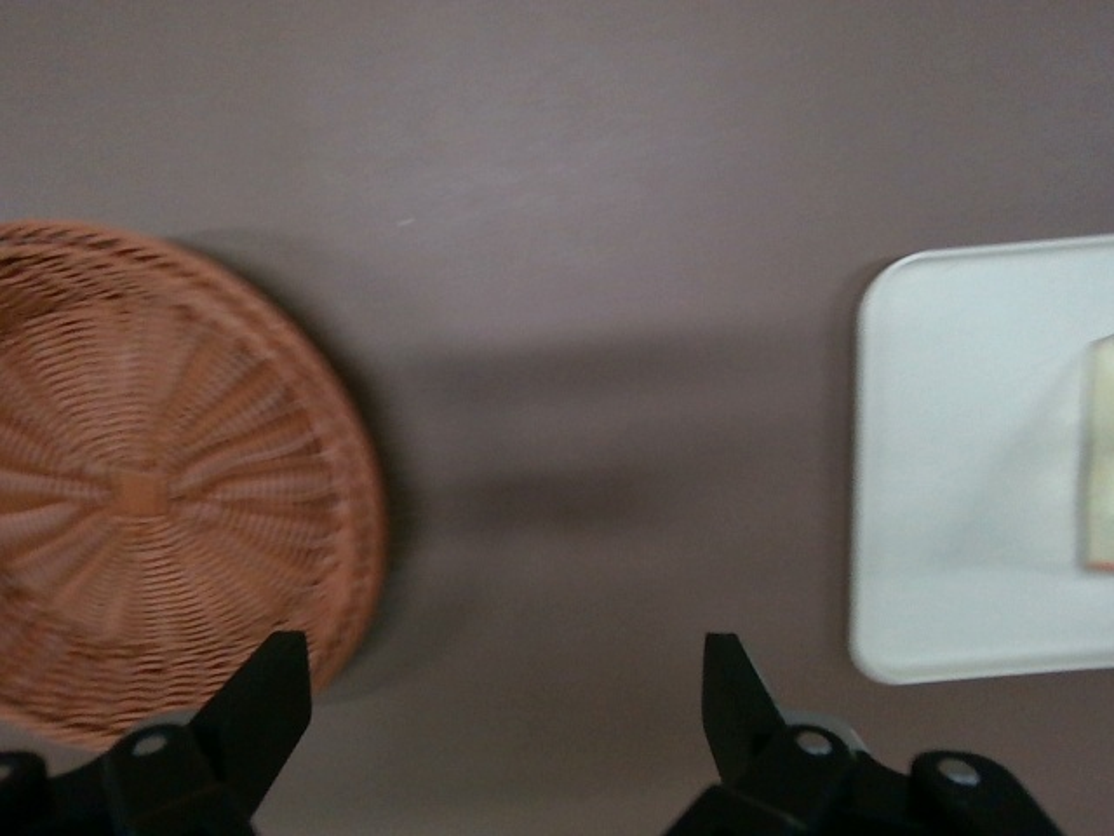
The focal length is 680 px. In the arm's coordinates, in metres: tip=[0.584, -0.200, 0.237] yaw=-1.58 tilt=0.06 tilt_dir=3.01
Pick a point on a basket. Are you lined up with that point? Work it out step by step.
Basket: pixel (192, 492)
Going straight down, the gripper lands at: (541, 427)
Gap right in the image ≈ -0.201 m
Gap up in the image ≈ -0.033 m
Image right, in the arm's axes = (cos(yaw), sin(yaw)) = (cos(-1.58), sin(-1.58)) = (-0.009, -1.000)
Image up, in the arm's axes = (-sin(yaw), cos(yaw)) = (1.000, -0.009)
Move = gap right × image right + gap up × image up = -0.201 × (-0.009, -1.000) + (-0.033) × (1.000, -0.009) = (-0.031, 0.201) m
New position = tip + move = (0.584, -0.200) + (-0.031, 0.201) = (0.553, 0.001) m
Length of the move = √((-0.031)² + 0.201²) = 0.203 m
Lined up (within 0.02 m)? 0.203 ≥ 0.02, so no
